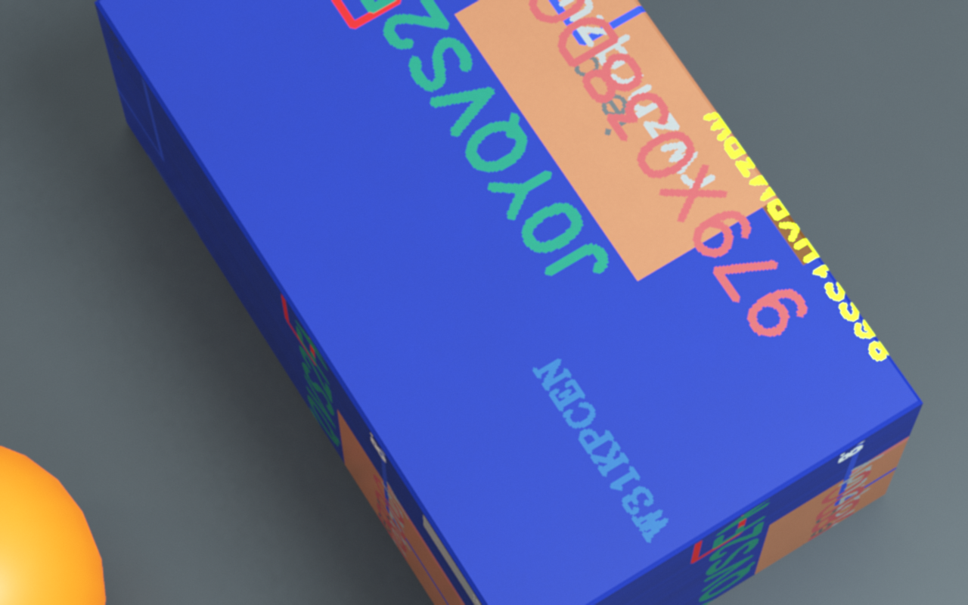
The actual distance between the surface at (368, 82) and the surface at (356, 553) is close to 0.100 meters.
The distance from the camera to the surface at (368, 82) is 0.621 meters.
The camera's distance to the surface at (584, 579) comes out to 0.587 meters.
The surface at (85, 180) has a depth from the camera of 0.681 meters.
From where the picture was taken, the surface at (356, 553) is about 0.652 meters away.
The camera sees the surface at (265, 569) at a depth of 0.651 meters.
